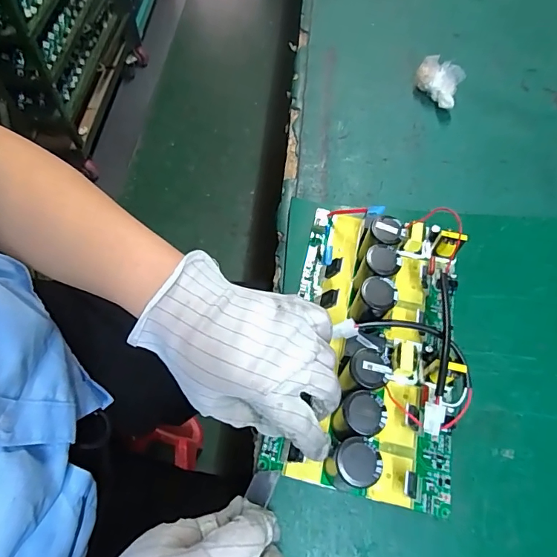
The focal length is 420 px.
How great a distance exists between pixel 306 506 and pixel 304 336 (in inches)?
4.93

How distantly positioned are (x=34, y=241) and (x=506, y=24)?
27.85 inches

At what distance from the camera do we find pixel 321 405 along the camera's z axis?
11.35 inches

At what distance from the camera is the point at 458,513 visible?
30.5cm

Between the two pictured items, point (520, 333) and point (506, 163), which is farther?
point (506, 163)

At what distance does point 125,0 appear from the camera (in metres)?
1.46

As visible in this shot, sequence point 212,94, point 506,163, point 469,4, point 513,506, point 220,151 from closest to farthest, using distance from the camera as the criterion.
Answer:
point 513,506 < point 506,163 < point 469,4 < point 220,151 < point 212,94

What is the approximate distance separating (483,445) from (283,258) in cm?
22.5

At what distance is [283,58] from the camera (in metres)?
1.68

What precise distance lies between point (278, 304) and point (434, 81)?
1.263ft

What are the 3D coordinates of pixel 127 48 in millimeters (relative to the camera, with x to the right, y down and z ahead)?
(-574, -873, 1567)

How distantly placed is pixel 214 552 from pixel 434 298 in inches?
10.38

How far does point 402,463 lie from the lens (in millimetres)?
317

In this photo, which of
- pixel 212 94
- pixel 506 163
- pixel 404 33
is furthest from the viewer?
pixel 212 94

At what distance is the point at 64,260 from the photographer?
30.9 cm

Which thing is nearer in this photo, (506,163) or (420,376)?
(420,376)

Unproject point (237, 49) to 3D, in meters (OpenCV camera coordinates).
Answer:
(-0.179, -0.998, 1.801)

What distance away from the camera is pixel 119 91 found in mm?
1619

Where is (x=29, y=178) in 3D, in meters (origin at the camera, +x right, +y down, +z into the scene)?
(-0.178, -0.072, 0.297)

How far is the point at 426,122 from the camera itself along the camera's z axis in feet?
1.65

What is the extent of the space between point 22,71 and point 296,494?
1.25 meters

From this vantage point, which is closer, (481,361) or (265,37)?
(481,361)

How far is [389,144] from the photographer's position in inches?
18.99
